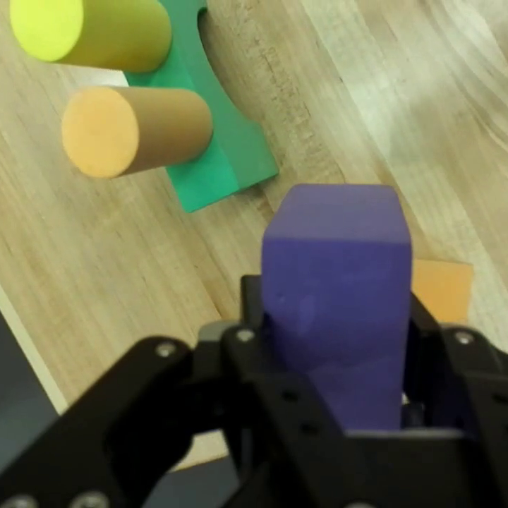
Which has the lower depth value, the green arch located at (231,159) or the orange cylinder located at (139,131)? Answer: the orange cylinder
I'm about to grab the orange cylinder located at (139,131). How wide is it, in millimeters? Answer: 35 mm
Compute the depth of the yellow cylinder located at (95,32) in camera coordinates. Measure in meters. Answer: 0.215 m
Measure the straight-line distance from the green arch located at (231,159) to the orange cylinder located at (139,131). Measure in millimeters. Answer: 84 mm
